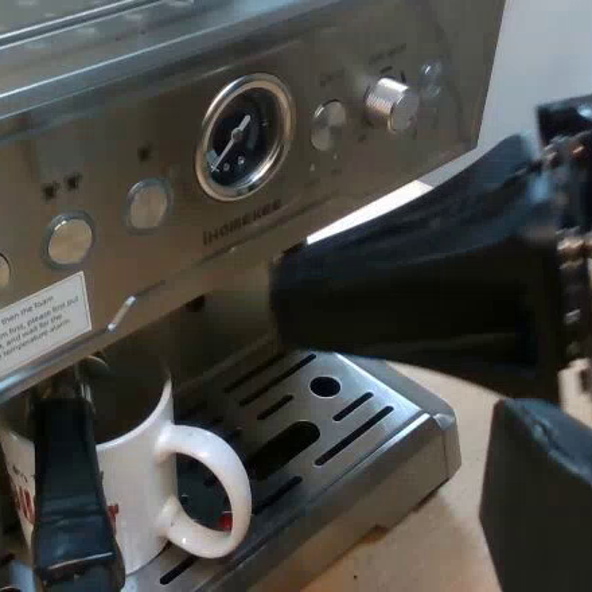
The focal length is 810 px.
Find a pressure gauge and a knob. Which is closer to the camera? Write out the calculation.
Pressure gauge: at (249, 121), depth ≈ 28.2 cm
Knob: at (393, 101), depth ≈ 31.4 cm
Comparison: 28.2 < 31.4
Closer: pressure gauge
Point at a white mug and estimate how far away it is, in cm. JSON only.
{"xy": [139, 460], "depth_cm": 36.0}
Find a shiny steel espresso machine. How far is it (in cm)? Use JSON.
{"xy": [51, 155], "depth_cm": 22.8}
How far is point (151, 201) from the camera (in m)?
0.263
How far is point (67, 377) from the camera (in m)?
0.308
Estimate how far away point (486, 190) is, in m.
0.205
